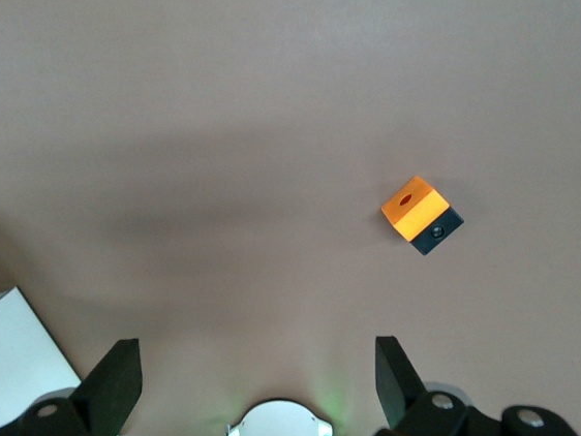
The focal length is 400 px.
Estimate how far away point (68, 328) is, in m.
0.660
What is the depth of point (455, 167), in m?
0.578
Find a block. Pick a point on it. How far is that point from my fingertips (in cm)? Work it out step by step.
Where the fingertips would meet: at (258, 344), depth ≈ 16.4 cm
Block: at (419, 212), depth ≈ 52.1 cm
Forward = object depth − fingertip depth = 52.1 − 16.4 = 35.7 cm
Right of the fingertips ≈ 18.6 cm
Down from the fingertips ≈ -4.2 cm
Straight-line distance = √(forward² + right² + down²) = √(35.7² + 18.6² + (-4.2)²) = 40.5 cm
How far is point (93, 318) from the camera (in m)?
0.655
